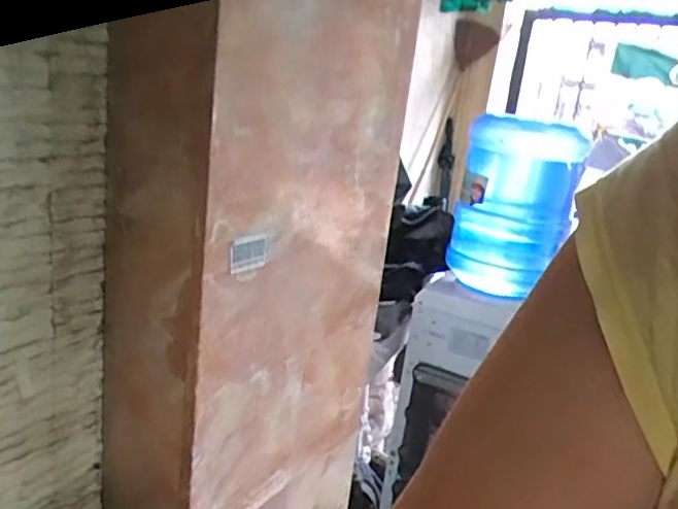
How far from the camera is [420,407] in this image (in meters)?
1.47

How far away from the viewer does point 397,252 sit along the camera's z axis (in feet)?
4.79

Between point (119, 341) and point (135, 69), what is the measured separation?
34.7cm

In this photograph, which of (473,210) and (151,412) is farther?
(473,210)

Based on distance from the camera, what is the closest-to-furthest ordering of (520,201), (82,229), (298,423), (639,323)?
(639,323)
(82,229)
(298,423)
(520,201)

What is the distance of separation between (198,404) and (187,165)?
26.5 cm

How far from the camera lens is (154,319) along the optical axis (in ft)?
2.17

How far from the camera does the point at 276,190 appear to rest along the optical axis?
0.81 metres

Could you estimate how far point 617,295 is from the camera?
7.63 inches

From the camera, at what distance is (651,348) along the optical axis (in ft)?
0.62

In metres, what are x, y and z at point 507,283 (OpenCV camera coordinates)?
(0.355, 0.062, 1.267)

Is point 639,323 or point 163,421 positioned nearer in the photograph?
point 639,323

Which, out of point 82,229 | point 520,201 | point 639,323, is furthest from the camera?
point 520,201

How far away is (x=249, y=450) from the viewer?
77.6 centimetres

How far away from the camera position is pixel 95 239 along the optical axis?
2.266ft

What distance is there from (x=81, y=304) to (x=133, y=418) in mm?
150

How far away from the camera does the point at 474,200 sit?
1284 mm

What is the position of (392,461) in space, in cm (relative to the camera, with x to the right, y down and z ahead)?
(13.1, 51.0, 148.2)

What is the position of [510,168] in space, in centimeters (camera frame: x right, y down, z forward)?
(34.4, -17.3, 120.6)

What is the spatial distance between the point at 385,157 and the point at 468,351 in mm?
607

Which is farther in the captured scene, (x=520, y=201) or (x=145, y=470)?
(x=520, y=201)

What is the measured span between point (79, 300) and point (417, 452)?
103.1 centimetres

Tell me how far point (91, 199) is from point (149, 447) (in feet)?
0.97
